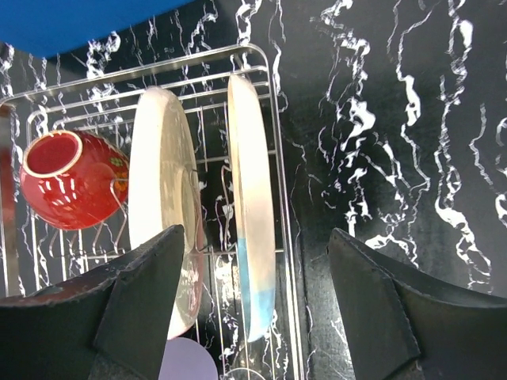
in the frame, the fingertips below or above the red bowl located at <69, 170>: Below
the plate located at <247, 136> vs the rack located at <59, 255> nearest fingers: The plate
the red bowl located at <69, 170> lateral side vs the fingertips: Left
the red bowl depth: 30.3 centimeters
